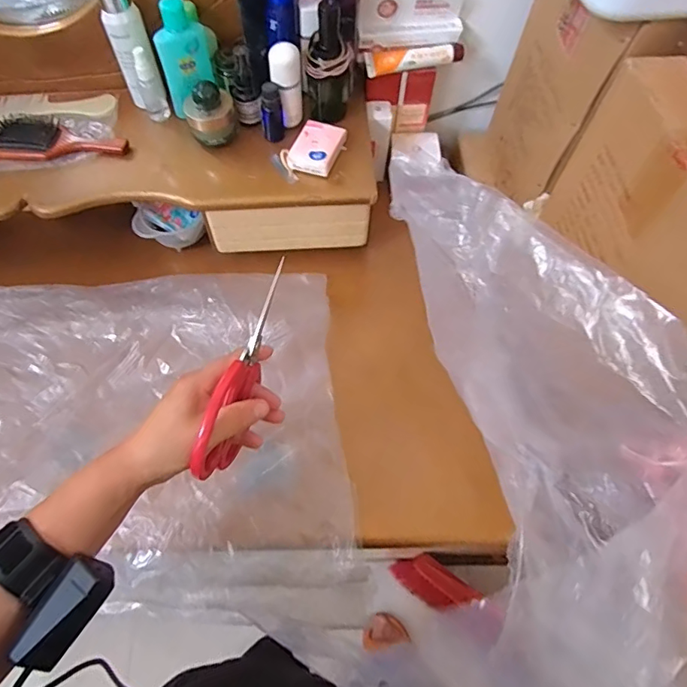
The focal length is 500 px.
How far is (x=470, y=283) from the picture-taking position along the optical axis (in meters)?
0.393

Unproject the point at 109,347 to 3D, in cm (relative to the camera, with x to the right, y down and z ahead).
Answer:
(-30.9, 0.5, 63.8)

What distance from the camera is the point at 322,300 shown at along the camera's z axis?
0.669 metres

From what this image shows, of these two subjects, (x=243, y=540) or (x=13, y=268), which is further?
(x=13, y=268)

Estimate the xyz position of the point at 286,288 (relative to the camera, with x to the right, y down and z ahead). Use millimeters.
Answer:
(-78, -75, 665)

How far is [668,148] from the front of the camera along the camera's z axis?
36.6 cm

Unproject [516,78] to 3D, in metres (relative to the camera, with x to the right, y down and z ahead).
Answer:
(0.224, -0.348, 0.650)

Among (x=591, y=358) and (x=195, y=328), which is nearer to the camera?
(x=591, y=358)

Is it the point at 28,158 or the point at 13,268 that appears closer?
the point at 28,158

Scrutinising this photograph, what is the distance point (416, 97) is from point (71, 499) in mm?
642

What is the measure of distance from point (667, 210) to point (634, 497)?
199mm

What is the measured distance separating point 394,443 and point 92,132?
0.566 meters

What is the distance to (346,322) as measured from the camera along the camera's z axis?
65.6cm

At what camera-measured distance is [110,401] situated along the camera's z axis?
1.999ft

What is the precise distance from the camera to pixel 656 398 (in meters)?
0.313

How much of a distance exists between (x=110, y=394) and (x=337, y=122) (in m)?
0.461

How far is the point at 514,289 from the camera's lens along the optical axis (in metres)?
0.368

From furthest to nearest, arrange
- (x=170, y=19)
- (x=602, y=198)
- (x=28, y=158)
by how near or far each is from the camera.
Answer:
(x=28, y=158)
(x=170, y=19)
(x=602, y=198)

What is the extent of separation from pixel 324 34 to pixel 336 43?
0.056 ft

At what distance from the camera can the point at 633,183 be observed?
1.351 feet

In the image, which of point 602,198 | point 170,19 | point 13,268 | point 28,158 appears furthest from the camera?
point 13,268

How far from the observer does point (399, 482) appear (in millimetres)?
588

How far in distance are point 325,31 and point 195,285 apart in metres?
0.357
